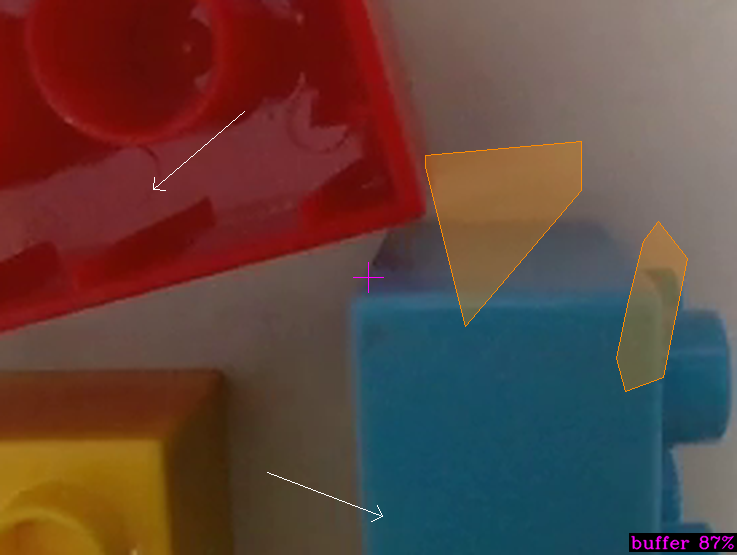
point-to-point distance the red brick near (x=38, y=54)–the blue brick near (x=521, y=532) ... 0.04m
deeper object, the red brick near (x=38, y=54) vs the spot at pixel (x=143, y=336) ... the spot at pixel (x=143, y=336)
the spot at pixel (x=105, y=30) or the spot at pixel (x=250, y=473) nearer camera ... the spot at pixel (x=105, y=30)
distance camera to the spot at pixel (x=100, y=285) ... 0.08m
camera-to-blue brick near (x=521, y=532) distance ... 0.06m
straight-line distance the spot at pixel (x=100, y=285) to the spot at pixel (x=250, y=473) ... 0.03m
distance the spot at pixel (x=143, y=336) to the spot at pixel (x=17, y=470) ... 0.02m
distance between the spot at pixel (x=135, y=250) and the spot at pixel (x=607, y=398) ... 0.04m
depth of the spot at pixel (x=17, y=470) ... 0.08m
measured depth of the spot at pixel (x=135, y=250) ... 0.08m
